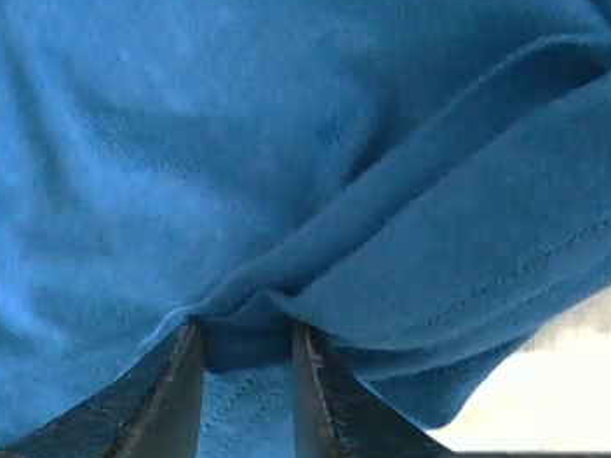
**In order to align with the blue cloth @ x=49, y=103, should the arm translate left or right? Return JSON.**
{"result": "left"}

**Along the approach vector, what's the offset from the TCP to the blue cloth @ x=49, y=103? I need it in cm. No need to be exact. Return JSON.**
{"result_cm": 2}

